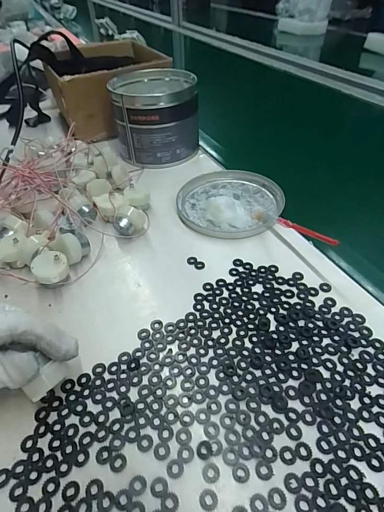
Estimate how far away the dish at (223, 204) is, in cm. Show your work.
Endpoints: (175, 201), (285, 201)
Real size ≈ 13.8 cm
Size in pixels = 285 - 175 = 110 px
Focal length ≈ 310 px
Depth = focal length · real size / size in pixels = 310 · 13.8 / 110 = 38.9 cm
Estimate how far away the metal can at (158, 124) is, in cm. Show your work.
Endpoints: (154, 68), (154, 168)
Real size ≈ 15.4 cm
Size in pixels = 168 - 68 = 100 px
Depth = focal length · real size / size in pixels = 310 · 15.4 / 100 = 47.7 cm
